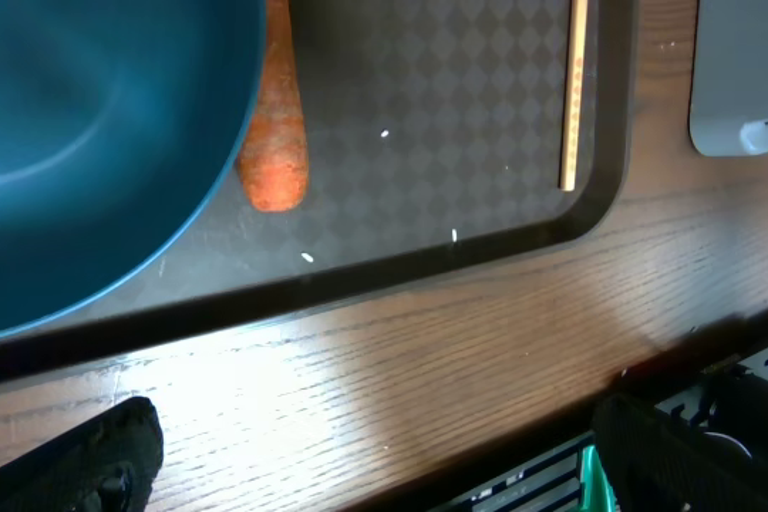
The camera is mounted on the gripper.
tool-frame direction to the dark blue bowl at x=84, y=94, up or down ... up
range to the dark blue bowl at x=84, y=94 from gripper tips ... 16.2 cm
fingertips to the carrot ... 11.6 cm
